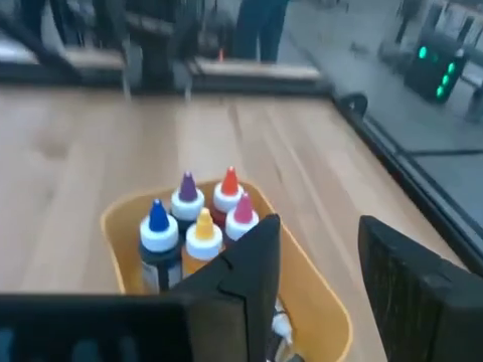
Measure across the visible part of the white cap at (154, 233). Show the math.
True size: about 2.6 cm
Opposite edges: (140, 234), (177, 233)
Size in the image = sqrt((177 - 140)^2 + (234 - 233)^2) = 37 px
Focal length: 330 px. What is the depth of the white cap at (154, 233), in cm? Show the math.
Distance from the camera = focal length * true size / size in the image = 330 * 2.6 / 37 = 23.2 cm
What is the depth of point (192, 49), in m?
0.418
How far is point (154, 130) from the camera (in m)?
0.510
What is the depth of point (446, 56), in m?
3.219
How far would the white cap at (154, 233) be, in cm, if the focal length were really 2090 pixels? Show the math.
Distance from the camera = focal length * true size / size in the image = 2090 * 2.6 / 37 = 146.9 cm
